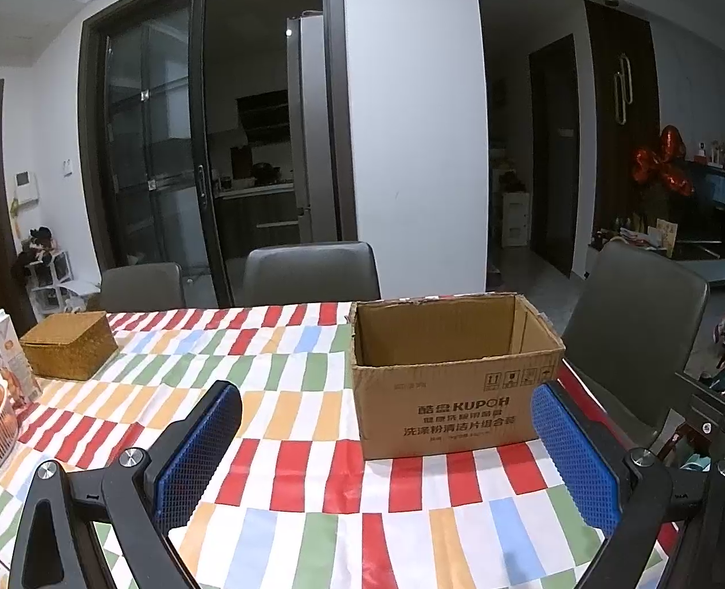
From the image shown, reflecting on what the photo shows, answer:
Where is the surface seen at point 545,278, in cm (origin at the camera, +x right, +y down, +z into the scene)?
(154.2, -12.6, 269.7)

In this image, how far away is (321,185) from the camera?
5.269 ft

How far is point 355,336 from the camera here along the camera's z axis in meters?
0.41

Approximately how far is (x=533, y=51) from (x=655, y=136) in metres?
1.52

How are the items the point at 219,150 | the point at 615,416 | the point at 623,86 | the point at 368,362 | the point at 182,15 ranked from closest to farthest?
1. the point at 368,362
2. the point at 615,416
3. the point at 182,15
4. the point at 623,86
5. the point at 219,150

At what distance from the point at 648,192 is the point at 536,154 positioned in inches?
52.50

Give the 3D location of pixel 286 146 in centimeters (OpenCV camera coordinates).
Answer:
(-82.7, -155.3, 345.1)

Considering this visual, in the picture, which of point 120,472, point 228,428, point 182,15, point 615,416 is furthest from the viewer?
point 182,15

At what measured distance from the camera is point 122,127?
144.8 centimetres

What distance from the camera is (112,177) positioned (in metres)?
1.56

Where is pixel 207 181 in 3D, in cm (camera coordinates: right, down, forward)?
(-76.9, -54.7, 155.6)

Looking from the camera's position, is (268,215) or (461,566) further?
(268,215)

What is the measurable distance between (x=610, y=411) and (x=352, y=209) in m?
1.24

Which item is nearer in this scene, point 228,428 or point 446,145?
point 228,428

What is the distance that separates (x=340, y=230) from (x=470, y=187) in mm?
614

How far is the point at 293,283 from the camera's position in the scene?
36.85 inches

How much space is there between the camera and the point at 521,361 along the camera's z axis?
330 millimetres

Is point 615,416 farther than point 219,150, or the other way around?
point 219,150

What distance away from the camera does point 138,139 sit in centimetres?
148.0

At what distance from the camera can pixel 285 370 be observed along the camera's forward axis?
0.59 m

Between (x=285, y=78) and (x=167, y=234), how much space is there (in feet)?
7.55

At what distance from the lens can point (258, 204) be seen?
3436 millimetres

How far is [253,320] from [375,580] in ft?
2.05
